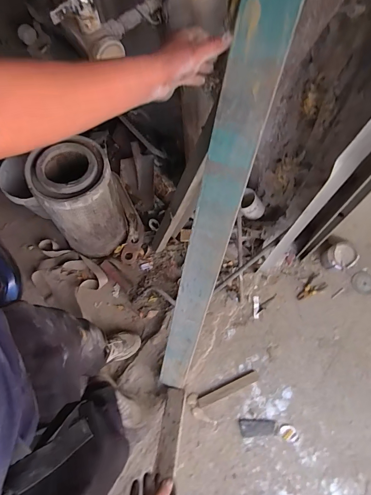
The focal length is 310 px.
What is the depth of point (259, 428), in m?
1.212
